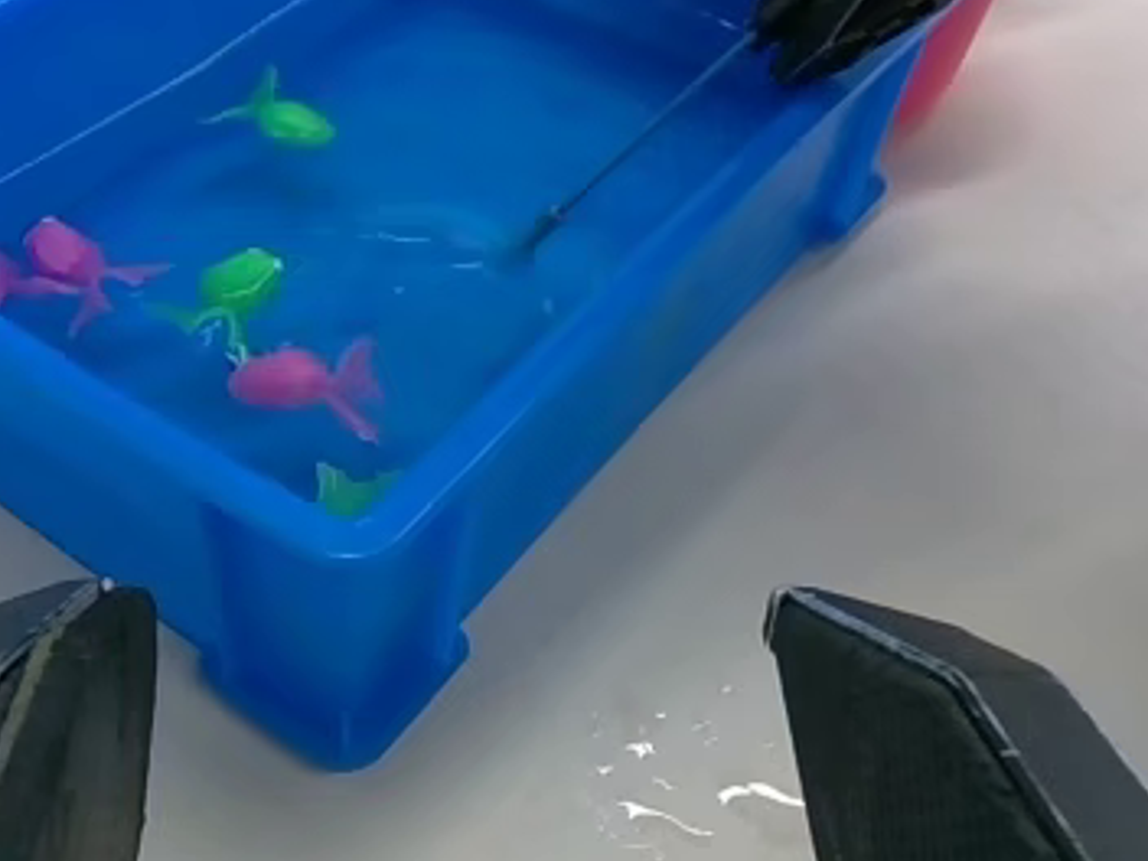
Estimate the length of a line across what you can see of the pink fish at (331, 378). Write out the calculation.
Physical size ~ 3.2 cm
Edges: (258, 355), (379, 393)
Apparent size = sqrt((379 - 258)**2 + (393 - 355)**2) = 127 px
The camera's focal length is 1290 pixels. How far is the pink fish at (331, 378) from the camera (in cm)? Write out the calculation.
Distance from the camera = focal length * physical size / apparent size = 1290 * 3.2 / 127 = 32.5 cm
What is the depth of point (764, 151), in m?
0.294
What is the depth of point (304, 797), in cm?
27.2
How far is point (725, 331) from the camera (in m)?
0.363
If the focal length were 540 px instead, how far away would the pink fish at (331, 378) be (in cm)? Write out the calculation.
Distance from the camera = focal length * physical size / apparent size = 540 * 3.2 / 127 = 13.6 cm
